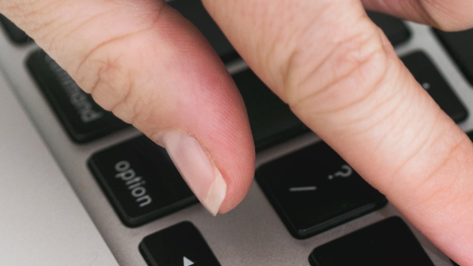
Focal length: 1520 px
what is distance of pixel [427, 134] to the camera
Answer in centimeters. 24.7 cm.
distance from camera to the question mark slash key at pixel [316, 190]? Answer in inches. 10.6 in.
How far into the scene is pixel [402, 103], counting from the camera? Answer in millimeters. 243 mm.
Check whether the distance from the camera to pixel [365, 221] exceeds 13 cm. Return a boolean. True
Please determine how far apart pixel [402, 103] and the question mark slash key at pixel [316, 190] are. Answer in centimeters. 3.4 cm.
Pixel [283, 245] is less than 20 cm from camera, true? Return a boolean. False
